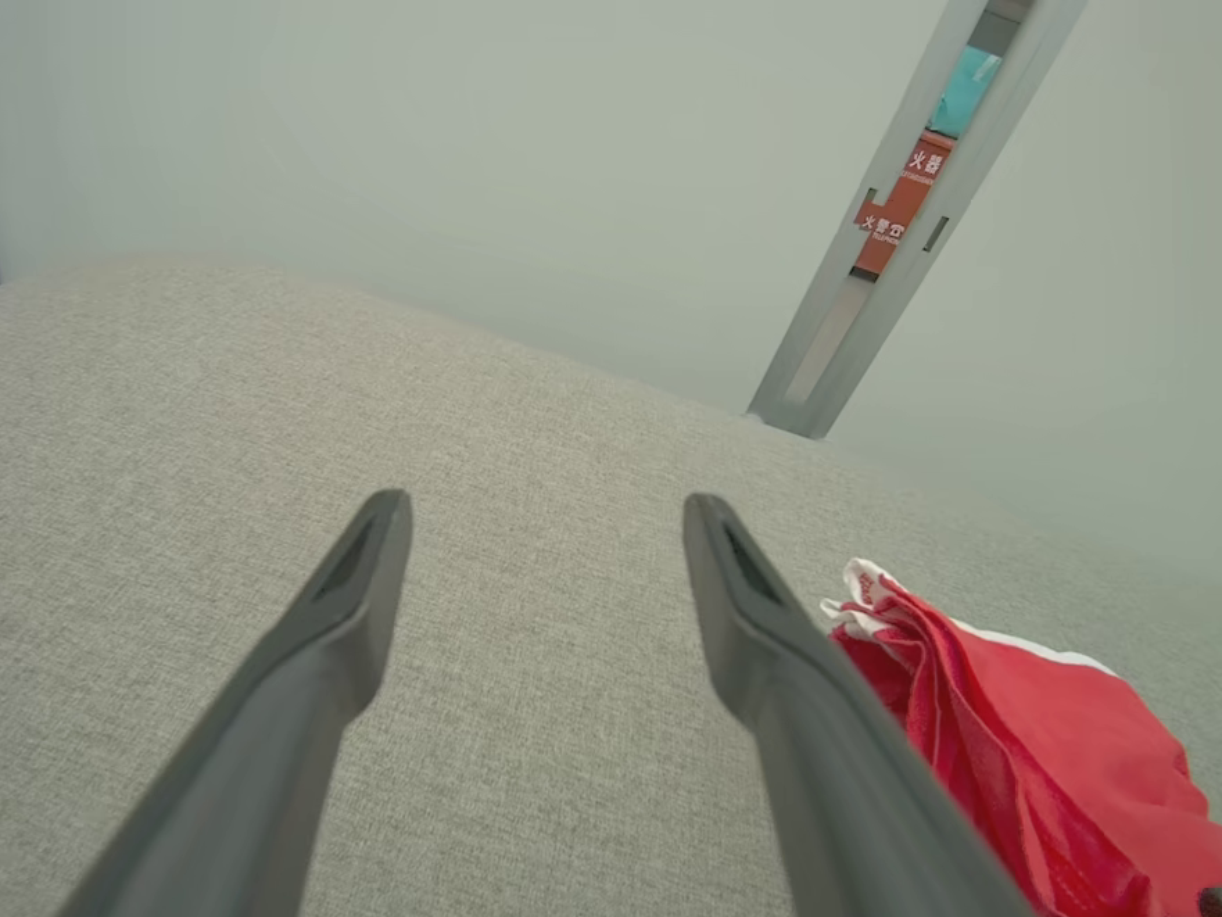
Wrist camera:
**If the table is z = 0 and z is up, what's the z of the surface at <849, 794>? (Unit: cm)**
about 15.6 cm

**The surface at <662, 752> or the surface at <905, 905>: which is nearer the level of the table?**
the surface at <662, 752>

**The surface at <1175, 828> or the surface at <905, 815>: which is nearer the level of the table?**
the surface at <1175, 828>

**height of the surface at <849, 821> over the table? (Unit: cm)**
about 15.6 cm

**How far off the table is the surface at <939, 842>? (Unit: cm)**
about 15.9 cm

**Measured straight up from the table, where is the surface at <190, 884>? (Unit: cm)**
about 14.5 cm

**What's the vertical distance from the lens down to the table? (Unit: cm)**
about 21.1 cm

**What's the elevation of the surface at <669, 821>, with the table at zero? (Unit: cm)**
about 0.0 cm

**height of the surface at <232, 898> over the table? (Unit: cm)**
about 14.4 cm

